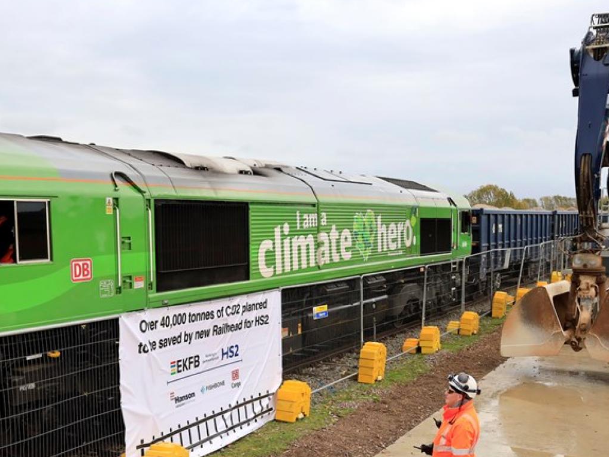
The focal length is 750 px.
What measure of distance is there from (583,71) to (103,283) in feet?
24.4

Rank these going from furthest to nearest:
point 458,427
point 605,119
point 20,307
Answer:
point 605,119 > point 20,307 > point 458,427

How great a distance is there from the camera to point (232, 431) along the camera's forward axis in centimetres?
799

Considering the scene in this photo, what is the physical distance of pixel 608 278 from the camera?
19.3 metres

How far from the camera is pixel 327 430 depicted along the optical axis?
848 cm

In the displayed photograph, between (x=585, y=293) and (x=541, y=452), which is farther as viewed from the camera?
(x=585, y=293)

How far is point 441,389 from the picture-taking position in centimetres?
1080

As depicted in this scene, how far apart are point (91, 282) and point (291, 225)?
435 cm

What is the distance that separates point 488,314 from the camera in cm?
1885

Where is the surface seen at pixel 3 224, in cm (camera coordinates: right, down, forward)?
(-271, -3, 666)

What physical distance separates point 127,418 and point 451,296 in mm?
12927

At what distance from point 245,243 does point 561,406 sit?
4622 millimetres

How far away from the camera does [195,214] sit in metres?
9.23

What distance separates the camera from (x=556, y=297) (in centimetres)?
1169

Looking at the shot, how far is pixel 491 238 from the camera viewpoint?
22259 mm

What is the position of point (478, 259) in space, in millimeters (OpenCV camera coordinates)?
(4451, 830, 19607)

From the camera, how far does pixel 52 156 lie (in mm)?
7535

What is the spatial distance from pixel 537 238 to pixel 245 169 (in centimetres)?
1802

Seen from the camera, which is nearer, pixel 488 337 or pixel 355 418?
pixel 355 418

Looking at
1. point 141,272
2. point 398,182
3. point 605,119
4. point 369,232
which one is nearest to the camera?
point 141,272

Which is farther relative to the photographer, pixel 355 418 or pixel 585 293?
pixel 585 293

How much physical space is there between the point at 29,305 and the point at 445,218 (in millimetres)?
12738

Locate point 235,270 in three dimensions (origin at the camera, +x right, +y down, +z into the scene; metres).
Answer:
(-0.92, 0.56, 9.94)
